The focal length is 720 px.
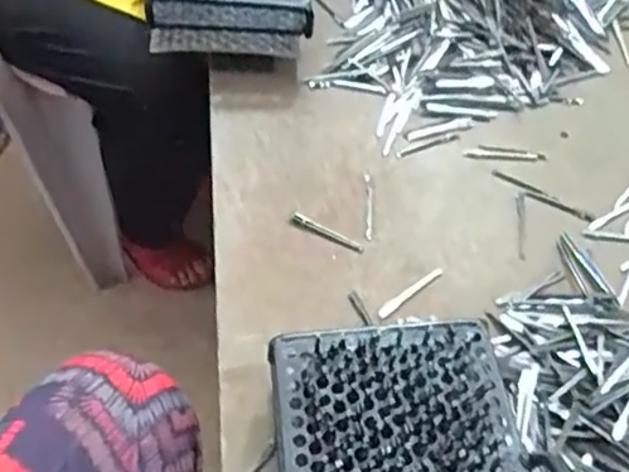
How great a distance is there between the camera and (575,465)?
492mm

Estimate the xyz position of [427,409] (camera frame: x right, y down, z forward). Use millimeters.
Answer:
(69, 105, 435)

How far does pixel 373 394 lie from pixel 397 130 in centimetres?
30.2

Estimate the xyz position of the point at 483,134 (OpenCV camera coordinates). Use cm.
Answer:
(15.9, -9.5, 67.2)

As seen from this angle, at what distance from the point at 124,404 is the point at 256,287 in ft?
0.448

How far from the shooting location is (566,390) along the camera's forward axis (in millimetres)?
510

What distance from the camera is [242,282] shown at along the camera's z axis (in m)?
0.559

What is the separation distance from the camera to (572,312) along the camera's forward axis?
558 mm

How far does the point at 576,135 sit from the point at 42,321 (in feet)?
2.707

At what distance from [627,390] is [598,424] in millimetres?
35

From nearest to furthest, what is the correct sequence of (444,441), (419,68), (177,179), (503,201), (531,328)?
(444,441), (531,328), (503,201), (419,68), (177,179)

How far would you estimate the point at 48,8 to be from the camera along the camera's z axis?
29.48 inches

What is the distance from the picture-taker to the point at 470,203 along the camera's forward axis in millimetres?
625

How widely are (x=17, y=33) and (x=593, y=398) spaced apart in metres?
0.630

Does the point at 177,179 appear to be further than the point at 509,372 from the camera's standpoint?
Yes

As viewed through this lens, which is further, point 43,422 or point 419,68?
point 419,68

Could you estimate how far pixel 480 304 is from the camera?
0.572m

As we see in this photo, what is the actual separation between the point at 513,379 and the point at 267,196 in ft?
0.807

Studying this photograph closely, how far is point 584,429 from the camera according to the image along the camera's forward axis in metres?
0.501

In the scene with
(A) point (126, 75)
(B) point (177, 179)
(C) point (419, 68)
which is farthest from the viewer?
(B) point (177, 179)

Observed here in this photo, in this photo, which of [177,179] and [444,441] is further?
[177,179]

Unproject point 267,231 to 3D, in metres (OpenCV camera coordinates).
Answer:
(-0.038, -0.004, 0.591)

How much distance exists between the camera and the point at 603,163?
2.181 ft
